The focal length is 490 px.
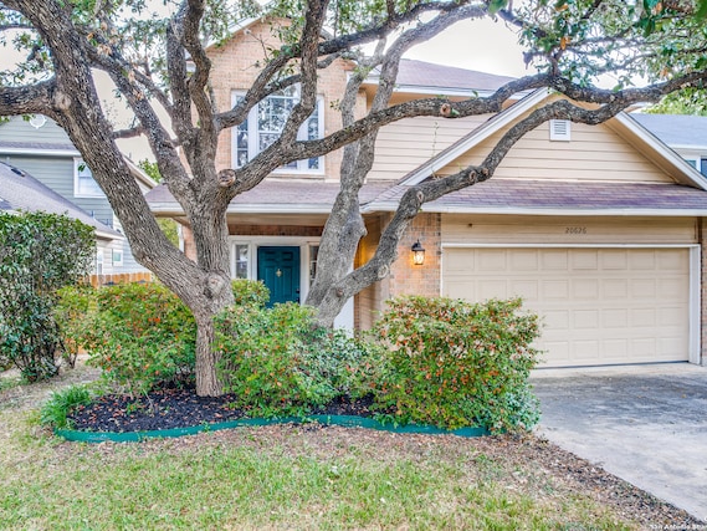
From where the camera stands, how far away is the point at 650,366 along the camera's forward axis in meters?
8.94

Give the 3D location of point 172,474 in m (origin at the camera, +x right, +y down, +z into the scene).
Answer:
(-1.43, 1.65, 3.92)

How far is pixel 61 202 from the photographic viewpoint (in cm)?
1553

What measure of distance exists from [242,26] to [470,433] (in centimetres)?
878

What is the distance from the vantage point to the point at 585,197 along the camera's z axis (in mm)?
8486

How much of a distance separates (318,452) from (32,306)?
215 inches

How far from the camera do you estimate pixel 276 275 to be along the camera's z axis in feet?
35.4

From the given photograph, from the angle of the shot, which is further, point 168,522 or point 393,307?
point 393,307

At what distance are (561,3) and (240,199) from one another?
20.9 feet

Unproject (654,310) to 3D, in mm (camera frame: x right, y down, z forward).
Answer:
(5562, 828, 9070)

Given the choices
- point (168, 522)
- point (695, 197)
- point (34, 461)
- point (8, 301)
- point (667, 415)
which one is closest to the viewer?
point (168, 522)

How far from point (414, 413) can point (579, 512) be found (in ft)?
5.76

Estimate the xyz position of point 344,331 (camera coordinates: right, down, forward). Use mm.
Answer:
(-103, 786, 5888)

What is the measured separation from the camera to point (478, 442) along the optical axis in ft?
15.6

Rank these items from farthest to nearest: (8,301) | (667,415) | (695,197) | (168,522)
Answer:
(695,197) > (8,301) > (667,415) > (168,522)

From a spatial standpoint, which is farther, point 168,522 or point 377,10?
point 377,10

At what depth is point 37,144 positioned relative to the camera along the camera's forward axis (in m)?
16.4

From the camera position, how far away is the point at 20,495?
3.71 metres

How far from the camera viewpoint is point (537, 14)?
274 inches

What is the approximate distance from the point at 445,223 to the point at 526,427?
407 cm

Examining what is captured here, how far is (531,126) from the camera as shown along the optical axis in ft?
19.8

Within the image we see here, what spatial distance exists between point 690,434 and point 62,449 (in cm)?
629
